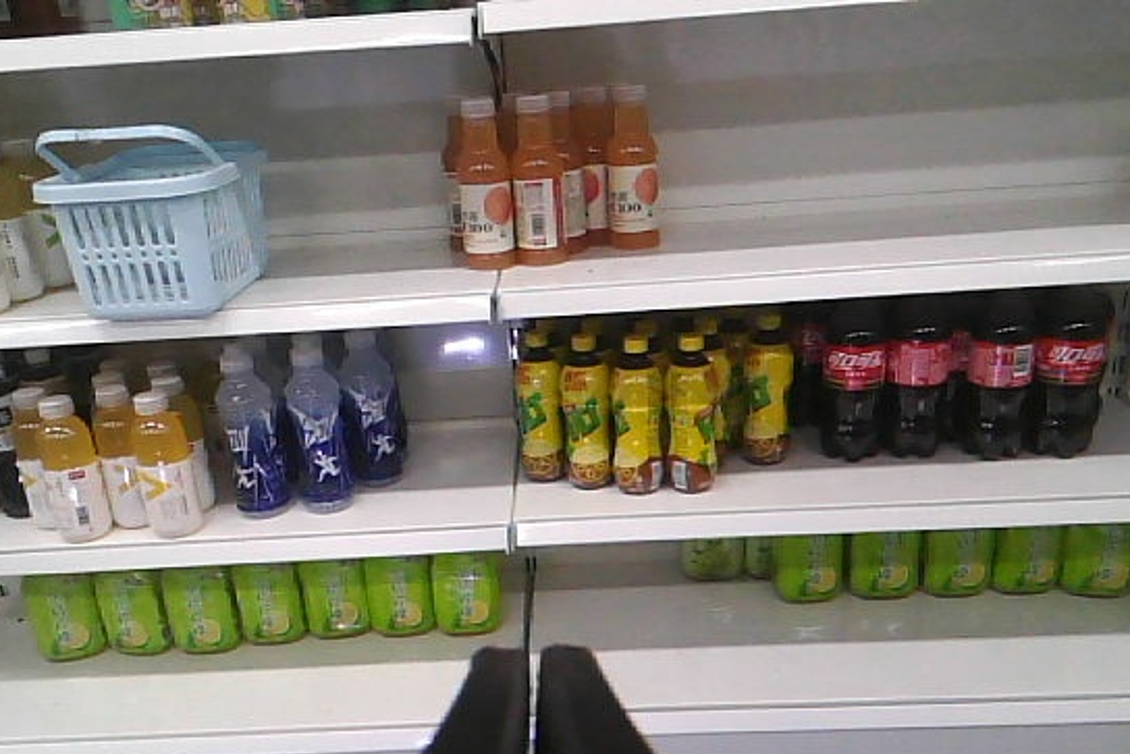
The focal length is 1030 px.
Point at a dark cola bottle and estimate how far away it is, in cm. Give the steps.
Location: (856, 341)
Edges: (822, 379), (882, 381)
Apparent span = √((882 - 822)² + (381 - 379)²) = 60 px
Actual span ≈ 7.5 cm
Distance = focal length · actual span / apparent span = 1030 · 7.5 / 60 = 128.8 cm
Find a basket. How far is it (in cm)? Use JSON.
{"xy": [158, 223], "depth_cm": 109.5}
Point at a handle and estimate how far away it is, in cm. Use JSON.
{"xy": [63, 136], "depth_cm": 106.8}
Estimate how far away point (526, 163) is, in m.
1.227
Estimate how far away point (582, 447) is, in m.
1.332
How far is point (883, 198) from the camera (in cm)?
143.3
